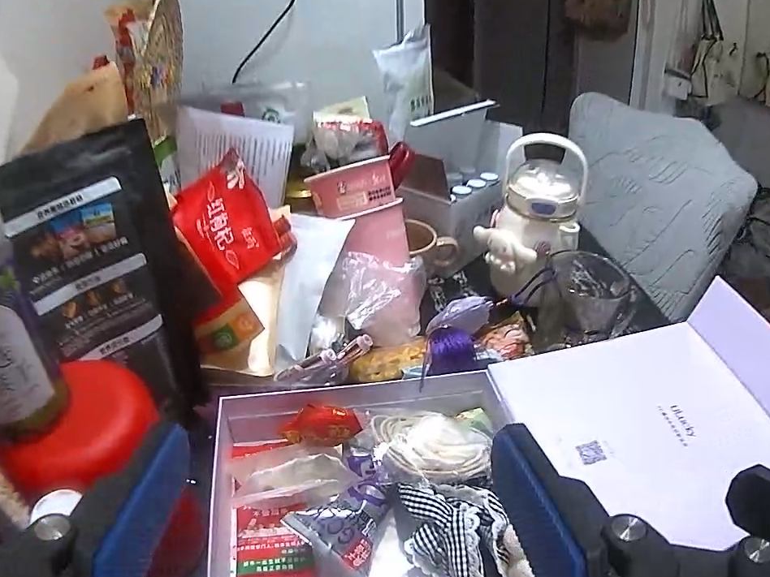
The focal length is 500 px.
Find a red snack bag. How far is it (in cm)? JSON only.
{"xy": [321, 424], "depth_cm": 34.9}
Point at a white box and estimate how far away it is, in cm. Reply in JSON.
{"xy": [682, 406], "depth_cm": 31.9}
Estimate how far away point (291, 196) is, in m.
0.544
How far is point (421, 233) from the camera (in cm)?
57.8
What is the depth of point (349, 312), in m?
0.381
